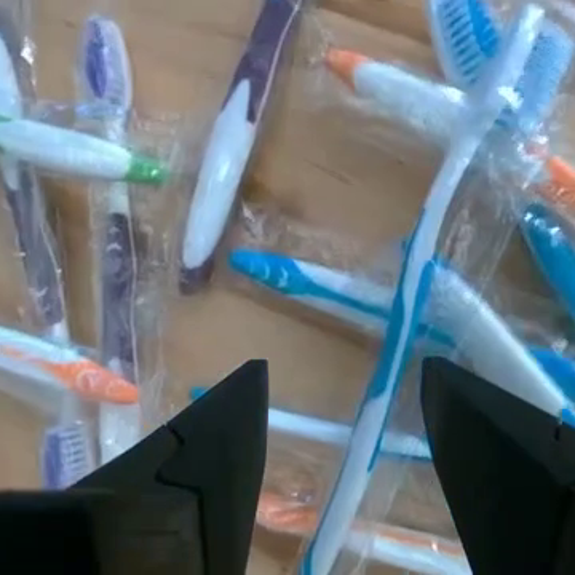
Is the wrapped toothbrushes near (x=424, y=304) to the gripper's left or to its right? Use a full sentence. The wrapped toothbrushes near (x=424, y=304) is positioned to the gripper's right.
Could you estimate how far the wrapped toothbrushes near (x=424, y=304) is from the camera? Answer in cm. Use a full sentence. The distance between the lens and the wrapped toothbrushes near (x=424, y=304) is 13.7 centimeters.
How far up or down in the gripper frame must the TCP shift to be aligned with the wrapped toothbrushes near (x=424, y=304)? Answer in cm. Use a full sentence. The gripper's vertical error to the wrapped toothbrushes near (x=424, y=304), expressed in its own frame, is 0.3 centimeters up.
